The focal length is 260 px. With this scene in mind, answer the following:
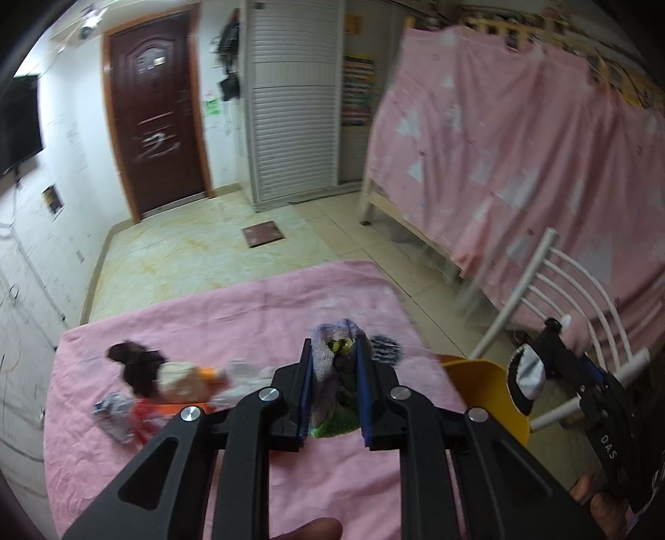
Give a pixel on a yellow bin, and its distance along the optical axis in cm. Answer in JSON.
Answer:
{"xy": [486, 386], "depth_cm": 41.8}

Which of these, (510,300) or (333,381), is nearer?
(333,381)

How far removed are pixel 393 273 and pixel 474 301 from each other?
53.3cm

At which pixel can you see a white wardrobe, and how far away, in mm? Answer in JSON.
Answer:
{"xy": [295, 108], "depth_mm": 1566}

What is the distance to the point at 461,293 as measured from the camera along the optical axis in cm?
122.2

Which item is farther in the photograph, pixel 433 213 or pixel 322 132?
pixel 322 132

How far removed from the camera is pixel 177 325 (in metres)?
0.296

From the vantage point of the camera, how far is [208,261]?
1.548 meters

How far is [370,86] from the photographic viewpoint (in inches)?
67.30

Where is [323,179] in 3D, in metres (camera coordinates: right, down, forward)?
(-0.089, -0.913, 2.126)

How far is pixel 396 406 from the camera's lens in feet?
0.239

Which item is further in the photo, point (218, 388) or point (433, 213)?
point (433, 213)

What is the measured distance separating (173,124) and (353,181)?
1.834 meters

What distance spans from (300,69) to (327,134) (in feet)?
2.026

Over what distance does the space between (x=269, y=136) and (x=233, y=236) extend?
0.803m

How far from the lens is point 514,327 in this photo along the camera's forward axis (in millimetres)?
956

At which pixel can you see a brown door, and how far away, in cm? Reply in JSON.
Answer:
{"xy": [154, 125], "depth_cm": 152.7}

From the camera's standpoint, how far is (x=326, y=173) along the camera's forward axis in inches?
82.34

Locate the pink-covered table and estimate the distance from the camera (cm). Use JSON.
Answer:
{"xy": [249, 316], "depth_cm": 31.4}

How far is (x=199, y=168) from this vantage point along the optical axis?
2044 millimetres

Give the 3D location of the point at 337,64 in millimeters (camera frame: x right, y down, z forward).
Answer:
(25, -1686, 1432)
